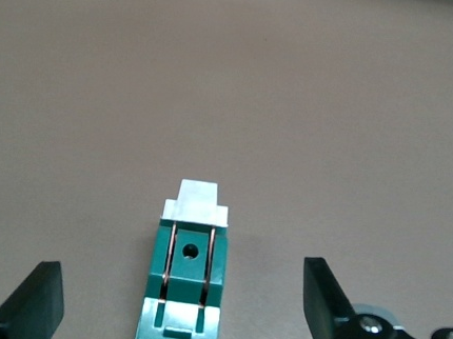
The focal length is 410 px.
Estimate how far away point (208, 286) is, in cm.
21.7
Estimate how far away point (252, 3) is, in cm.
46.1
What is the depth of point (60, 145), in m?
0.311
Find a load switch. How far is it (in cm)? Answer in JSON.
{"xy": [184, 279], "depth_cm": 21.3}
